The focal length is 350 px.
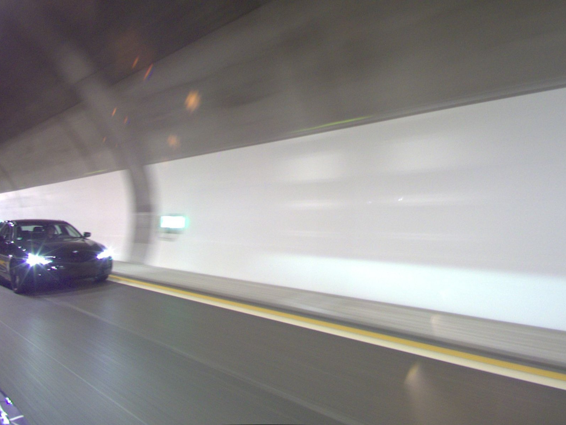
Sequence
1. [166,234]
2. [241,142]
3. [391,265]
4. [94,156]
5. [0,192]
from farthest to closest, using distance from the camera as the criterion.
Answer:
[0,192] → [94,156] → [166,234] → [241,142] → [391,265]

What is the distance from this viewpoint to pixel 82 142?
39.6 feet

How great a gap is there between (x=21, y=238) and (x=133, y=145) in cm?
385

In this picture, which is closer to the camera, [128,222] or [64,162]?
[128,222]

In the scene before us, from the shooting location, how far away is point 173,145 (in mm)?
9430

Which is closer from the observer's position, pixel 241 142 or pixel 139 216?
pixel 241 142

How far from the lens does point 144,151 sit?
33.9ft

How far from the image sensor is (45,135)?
1335 cm

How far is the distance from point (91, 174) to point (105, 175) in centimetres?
102

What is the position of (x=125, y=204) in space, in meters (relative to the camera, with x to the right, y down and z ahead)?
(-5.41, -0.27, 11.88)

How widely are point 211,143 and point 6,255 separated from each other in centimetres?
537

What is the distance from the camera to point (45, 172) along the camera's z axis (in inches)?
610

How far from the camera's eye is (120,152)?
1115 centimetres

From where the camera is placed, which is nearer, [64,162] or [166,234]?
[166,234]

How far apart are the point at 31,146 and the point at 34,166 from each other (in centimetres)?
149

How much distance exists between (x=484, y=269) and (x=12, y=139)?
18.2 metres

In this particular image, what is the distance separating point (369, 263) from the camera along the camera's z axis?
627 cm

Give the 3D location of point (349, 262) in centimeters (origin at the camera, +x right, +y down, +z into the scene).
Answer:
(121, 88, 653)

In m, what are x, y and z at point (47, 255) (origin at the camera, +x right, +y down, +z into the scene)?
(-5.66, 1.01, 8.25)

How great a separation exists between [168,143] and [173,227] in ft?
7.50

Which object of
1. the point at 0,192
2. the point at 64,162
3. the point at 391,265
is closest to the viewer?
the point at 391,265

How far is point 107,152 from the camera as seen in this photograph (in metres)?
11.6

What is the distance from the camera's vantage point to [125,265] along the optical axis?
10.8 meters
